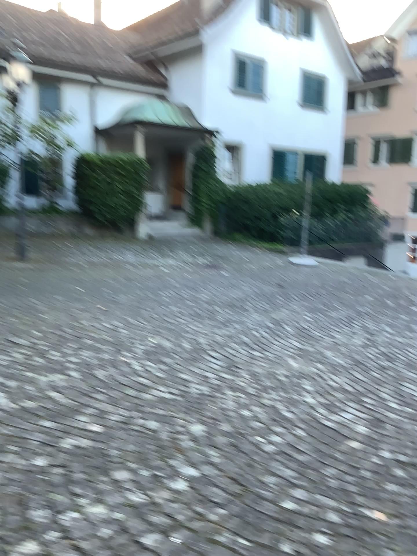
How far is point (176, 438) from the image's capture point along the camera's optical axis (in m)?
2.62

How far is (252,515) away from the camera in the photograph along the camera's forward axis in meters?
2.02

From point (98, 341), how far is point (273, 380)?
1.64 metres

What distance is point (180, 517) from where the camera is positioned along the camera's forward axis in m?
1.96

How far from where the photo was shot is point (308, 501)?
2152 mm

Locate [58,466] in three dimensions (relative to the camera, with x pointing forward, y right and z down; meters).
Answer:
(2.24, -0.72, 0.95)

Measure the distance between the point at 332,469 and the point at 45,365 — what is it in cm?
223

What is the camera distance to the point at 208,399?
321cm

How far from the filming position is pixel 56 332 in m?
4.39

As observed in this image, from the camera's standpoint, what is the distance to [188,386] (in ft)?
11.2

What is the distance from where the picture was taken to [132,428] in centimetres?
269

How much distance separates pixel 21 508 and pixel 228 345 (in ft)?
9.20

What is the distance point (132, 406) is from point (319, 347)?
7.84 ft

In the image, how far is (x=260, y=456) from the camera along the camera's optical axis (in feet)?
8.27

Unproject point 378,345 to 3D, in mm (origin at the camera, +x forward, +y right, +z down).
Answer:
(4902, 1805, 779)

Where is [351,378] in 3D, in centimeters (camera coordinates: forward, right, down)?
(391, 122, 90)

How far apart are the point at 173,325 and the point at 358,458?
2729mm

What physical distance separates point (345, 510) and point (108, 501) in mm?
1068
